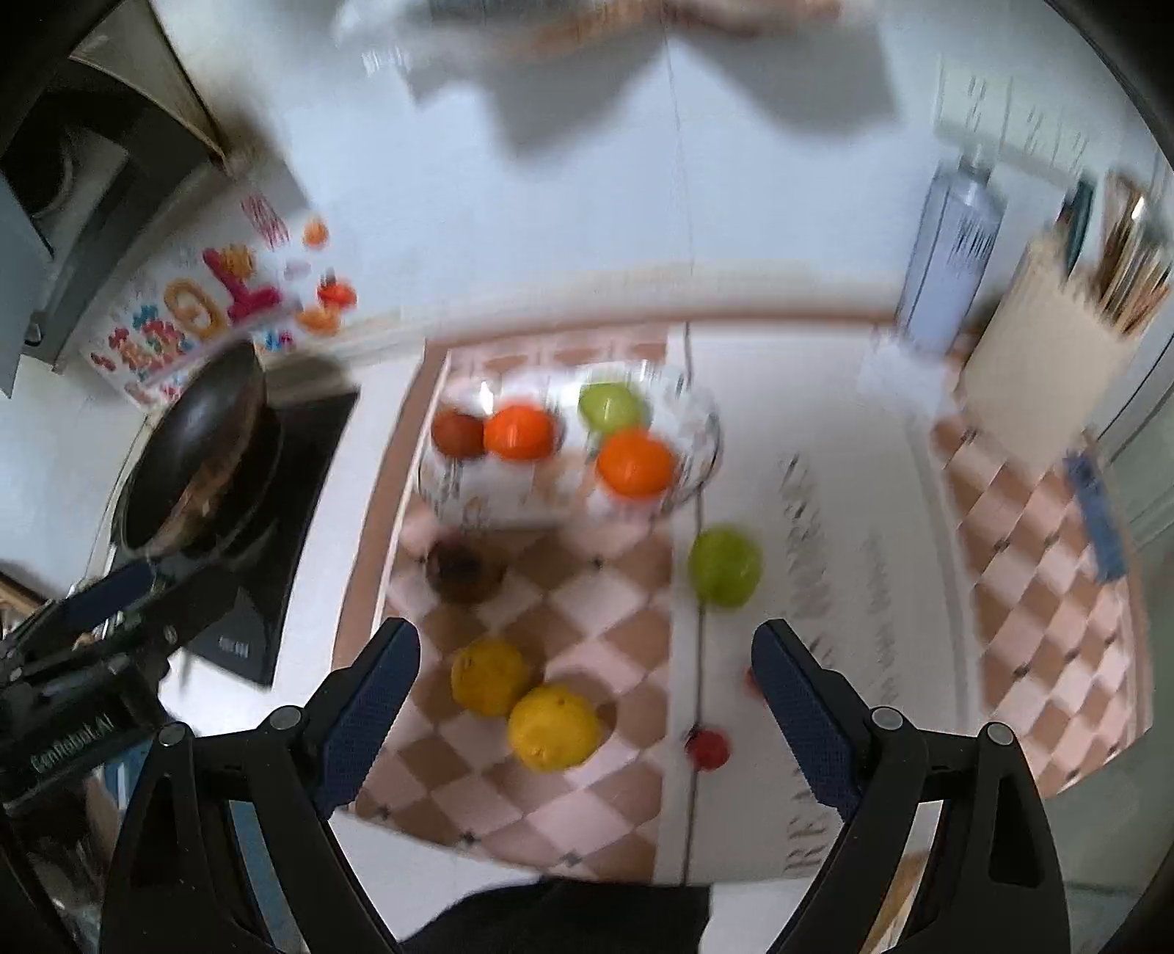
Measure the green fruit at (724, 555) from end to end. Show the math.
Physical span ≈ 5.8 cm
Edges: (724, 525), (724, 607)
Span in pixels = 607 − 525 = 82 px
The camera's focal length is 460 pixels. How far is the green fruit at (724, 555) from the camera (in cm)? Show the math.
Distance from the camera = focal length × physical span / span in pixels = 460 × 5.8 / 82 = 32.5 cm
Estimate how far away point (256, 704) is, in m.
0.36
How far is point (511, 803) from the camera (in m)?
0.29
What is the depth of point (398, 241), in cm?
42.6
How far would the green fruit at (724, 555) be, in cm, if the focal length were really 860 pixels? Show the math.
Distance from the camera = focal length × physical span / span in pixels = 860 × 5.8 / 82 = 60.8 cm
